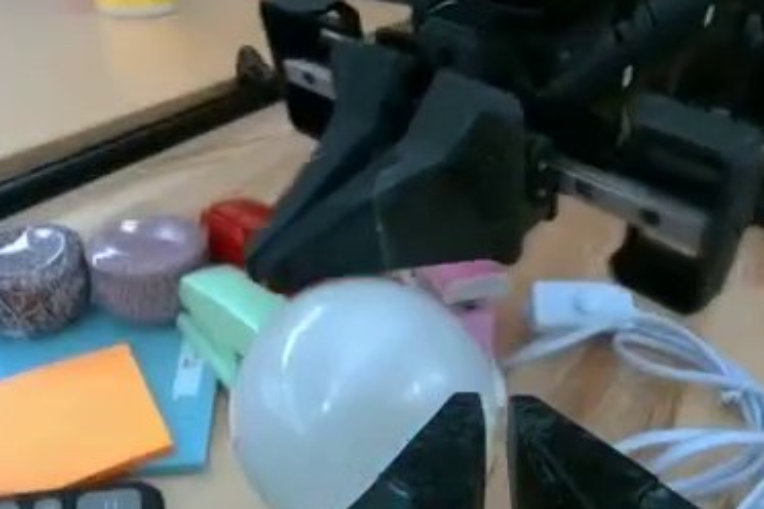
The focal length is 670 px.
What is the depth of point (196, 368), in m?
0.32
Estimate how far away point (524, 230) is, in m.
0.20
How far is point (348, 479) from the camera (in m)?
0.13
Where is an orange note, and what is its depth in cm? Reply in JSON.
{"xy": [60, 425], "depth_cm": 28.1}
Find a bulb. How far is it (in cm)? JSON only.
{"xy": [364, 354], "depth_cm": 13.1}
